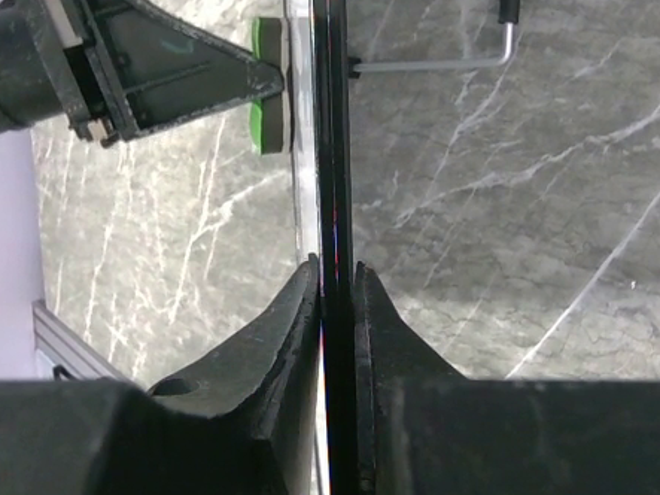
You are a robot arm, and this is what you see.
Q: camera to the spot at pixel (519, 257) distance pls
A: 320 mm
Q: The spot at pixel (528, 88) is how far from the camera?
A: 293 mm
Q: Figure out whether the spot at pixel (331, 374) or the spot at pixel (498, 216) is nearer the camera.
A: the spot at pixel (331, 374)
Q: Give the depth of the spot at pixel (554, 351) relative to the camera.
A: 319 mm
